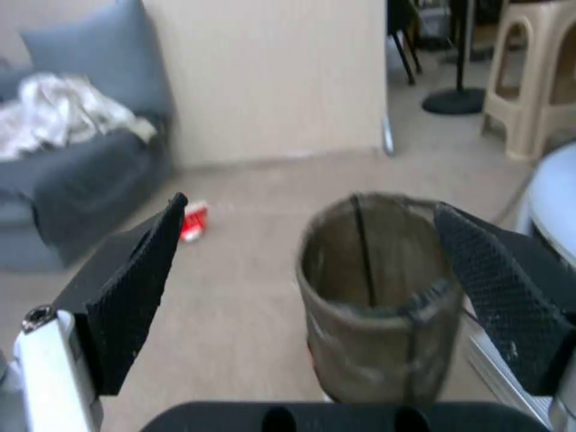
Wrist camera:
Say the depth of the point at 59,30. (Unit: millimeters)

1313 millimeters

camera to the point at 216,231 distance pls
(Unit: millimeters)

1090 millimeters

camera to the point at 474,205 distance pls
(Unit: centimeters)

95.5 centimeters

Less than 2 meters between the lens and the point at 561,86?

yes

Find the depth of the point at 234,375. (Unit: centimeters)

61.4 centimeters

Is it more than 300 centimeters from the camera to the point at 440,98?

no

